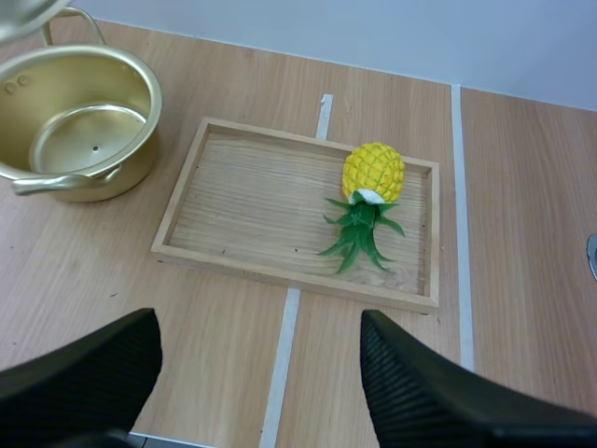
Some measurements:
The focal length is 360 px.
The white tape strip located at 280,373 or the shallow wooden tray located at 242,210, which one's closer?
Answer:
The white tape strip, it seems.
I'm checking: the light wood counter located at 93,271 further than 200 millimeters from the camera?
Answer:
yes
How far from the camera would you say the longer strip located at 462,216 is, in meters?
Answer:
0.389 meters or so.
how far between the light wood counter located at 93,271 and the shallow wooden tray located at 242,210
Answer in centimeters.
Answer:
Close to 14.9 centimeters.
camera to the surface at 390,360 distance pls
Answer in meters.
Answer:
Maybe 0.088 meters.
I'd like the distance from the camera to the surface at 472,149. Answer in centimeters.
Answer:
Roughly 42.9 centimeters.
